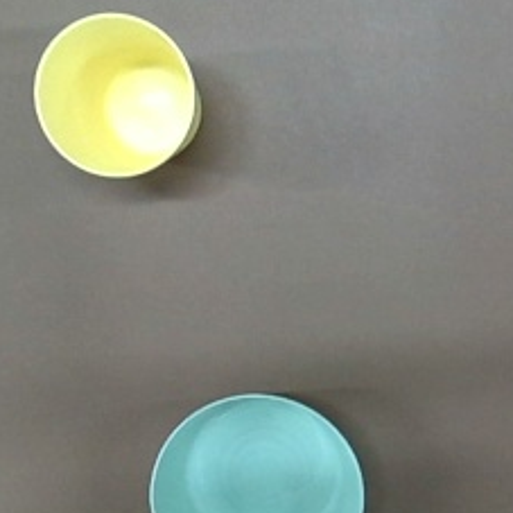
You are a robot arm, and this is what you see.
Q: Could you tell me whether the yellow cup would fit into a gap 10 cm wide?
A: Yes
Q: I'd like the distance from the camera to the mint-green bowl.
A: 54.0 cm
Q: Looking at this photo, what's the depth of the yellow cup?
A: 49.3 cm
